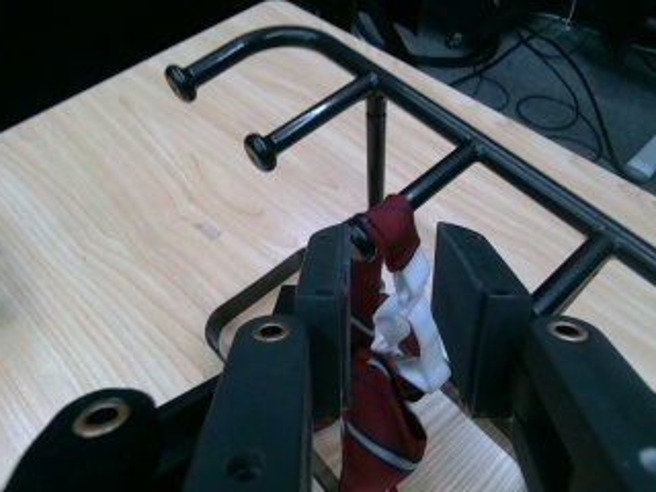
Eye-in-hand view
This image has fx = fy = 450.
Please determine how far apart the spot at pixel (242,226) and the spot at pixel (117,126) are.
A: 17.8 cm
B: 8.8 cm
C: 72.1 cm
D: 35.8 cm
A

Please determine how far apart the spot at pixel (312,300) and the spot at pixel (158,310) are.
A: 27.1 cm
B: 14.7 cm
C: 50.2 cm
A

Please determine how far apart the spot at pixel (290,367) and the spot at pixel (640,80) are.
A: 97.6 cm
B: 28.7 cm
C: 52.9 cm
D: 180.1 cm
D

Quick sanity check: the spot at pixel (242,226) more than 77 cm out from the camera?
A: No
B: Yes
A

Give me the depth of the spot at pixel (158,310).
A: 46.6 cm
B: 31.8 cm
B

Is the spot at pixel (312,300) nearer to the camera than the spot at pixel (640,80), or the other way round?
A: the spot at pixel (640,80)
B: the spot at pixel (312,300)
B

